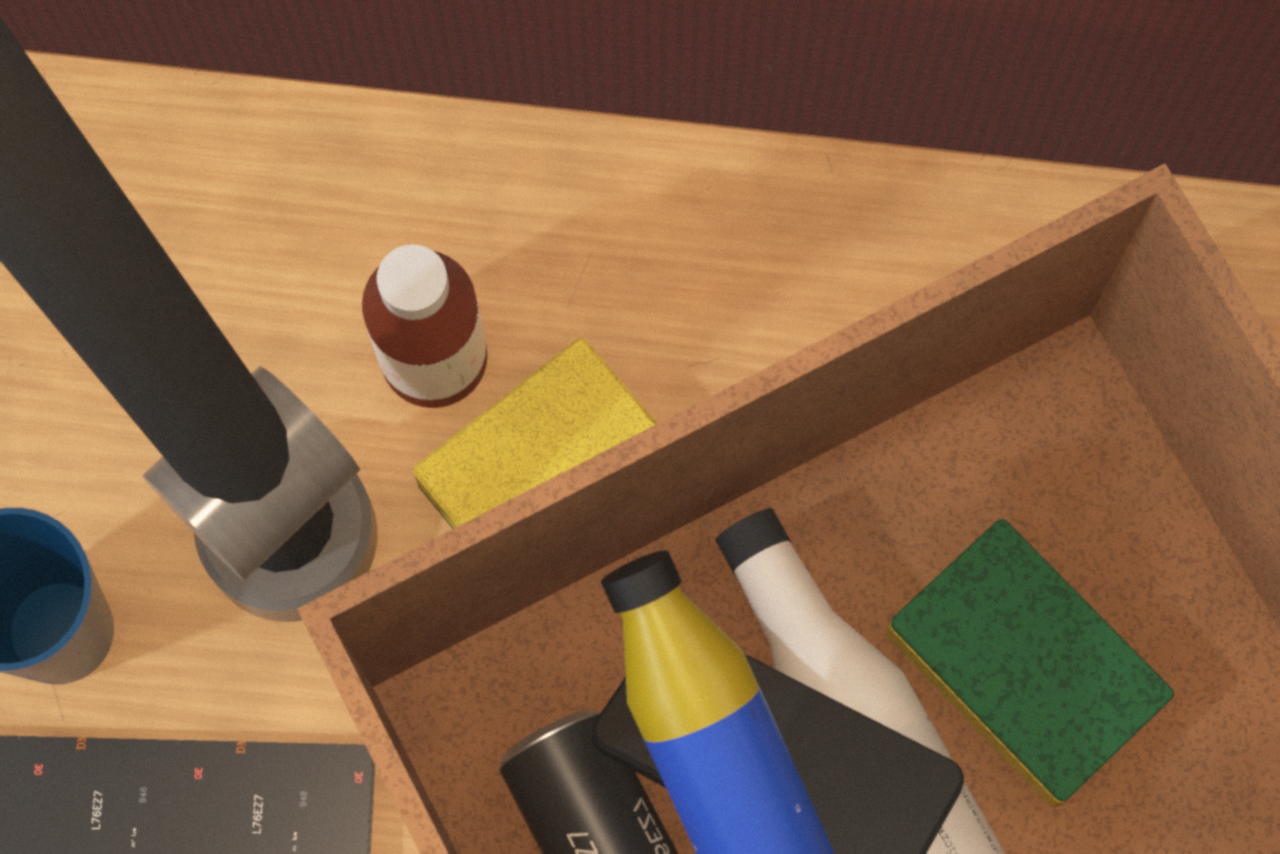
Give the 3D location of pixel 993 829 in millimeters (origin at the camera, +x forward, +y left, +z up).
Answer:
(1154, -160, -182)

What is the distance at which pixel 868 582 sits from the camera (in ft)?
3.884

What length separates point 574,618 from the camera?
1180 mm

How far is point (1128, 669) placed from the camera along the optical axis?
3.752 feet

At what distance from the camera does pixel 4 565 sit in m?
1.142

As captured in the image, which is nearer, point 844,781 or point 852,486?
point 844,781

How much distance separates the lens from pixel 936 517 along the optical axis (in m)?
1.192

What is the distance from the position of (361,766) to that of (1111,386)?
0.392 meters

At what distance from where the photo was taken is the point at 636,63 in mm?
1631

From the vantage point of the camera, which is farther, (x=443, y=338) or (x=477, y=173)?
(x=477, y=173)

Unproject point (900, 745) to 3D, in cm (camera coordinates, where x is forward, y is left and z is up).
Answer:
(109.2, -11.1, -13.6)

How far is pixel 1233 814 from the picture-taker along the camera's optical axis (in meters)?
1.156

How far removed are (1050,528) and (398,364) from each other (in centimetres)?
31.2

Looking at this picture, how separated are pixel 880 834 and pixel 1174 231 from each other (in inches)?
10.98

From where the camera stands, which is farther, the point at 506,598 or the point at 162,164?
the point at 162,164

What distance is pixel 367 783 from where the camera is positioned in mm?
1148

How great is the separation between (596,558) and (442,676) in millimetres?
91
